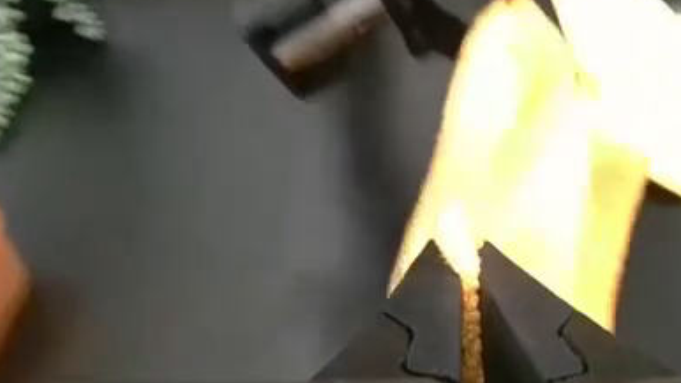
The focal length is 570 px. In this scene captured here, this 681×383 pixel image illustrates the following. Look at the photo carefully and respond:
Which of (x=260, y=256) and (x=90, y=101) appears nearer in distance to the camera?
(x=260, y=256)

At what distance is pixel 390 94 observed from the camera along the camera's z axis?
1.337 ft

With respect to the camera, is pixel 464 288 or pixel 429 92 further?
pixel 429 92

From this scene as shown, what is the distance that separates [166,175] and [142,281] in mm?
74

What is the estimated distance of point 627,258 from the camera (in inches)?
12.30

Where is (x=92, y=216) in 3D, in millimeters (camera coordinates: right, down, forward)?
(-147, 14, 363)

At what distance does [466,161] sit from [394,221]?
0.748 feet

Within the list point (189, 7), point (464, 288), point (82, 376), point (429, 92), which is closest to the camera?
point (464, 288)

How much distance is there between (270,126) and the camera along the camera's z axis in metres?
0.397

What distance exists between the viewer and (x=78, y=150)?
1.298 ft

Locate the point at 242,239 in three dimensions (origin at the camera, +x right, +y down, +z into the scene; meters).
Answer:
(-0.056, 0.027, 0.343)

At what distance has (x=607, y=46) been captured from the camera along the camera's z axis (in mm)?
361

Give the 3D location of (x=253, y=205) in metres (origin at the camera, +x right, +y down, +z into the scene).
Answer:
(-0.052, 0.008, 0.358)

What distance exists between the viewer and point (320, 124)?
39.4 cm

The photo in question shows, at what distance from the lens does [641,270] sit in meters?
0.307

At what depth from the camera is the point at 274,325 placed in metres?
0.310

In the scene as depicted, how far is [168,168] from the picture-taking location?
0.381m

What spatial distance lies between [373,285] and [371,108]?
5.39 inches

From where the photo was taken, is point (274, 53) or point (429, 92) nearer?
point (274, 53)

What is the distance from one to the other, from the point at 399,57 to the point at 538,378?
39.2cm

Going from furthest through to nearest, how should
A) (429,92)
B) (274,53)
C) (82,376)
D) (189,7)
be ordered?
(189,7) > (429,92) > (82,376) > (274,53)

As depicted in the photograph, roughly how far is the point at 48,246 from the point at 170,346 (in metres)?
0.104

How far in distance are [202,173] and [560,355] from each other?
1.096 ft
